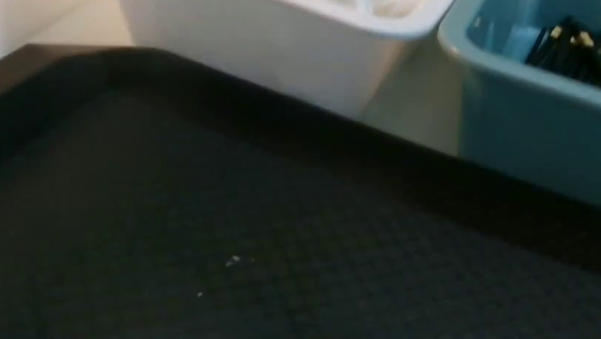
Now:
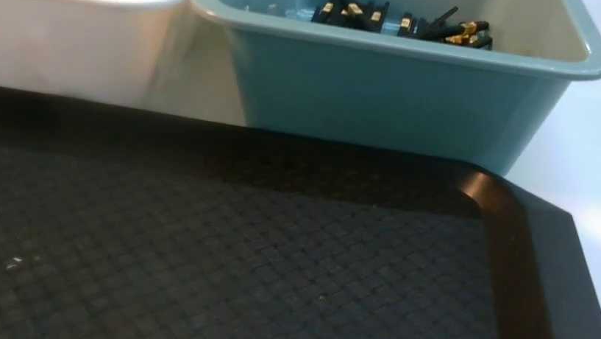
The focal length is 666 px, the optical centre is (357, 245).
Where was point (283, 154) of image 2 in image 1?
[490, 193]
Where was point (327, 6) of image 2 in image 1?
[556, 30]
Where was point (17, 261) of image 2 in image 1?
[235, 259]
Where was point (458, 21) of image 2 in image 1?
out of view
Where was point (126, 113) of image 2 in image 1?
[347, 125]
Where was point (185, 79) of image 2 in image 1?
[402, 93]
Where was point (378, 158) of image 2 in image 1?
[589, 215]
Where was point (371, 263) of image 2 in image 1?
[566, 333]
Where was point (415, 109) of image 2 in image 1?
out of view
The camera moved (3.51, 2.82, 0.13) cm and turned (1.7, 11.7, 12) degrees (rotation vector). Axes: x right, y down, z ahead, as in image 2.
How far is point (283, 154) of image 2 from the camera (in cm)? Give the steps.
Same point in image 1: (490, 193)
Lens distortion: small
Without the rotation = (490, 193) rotated by (-1.7, -11.7, -12) degrees = (342, 202)
Shift in x = 342 − 283 = 59 px
Pixels from centre = 342 − 357 = -15 px
Depth = (focal length × move right − pixels from centre × move ahead) / shift = (666 × 3.51 − (-15) × 0.13) / 59 = (2337.66 − (-1.95)) / 59 = 2339.61 / 59 = 39.7 cm
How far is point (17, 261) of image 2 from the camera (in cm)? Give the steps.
Same point in image 1: (235, 259)
Lens distortion: small
Without the rotation = (235, 259) rotated by (-1.7, -11.7, -12) degrees = (96, 322)
Shift in x = 96 − 17 = 79 px
Pixels from centre = 96 − 357 = -261 px
Depth = (focal length × move right − pixels from centre × move ahead) / shift = (666 × 3.51 − (-261) × 0.13) / 79 = (2337.66 − (-33.93)) / 79 = 2371.59 / 79 = 30.0 cm
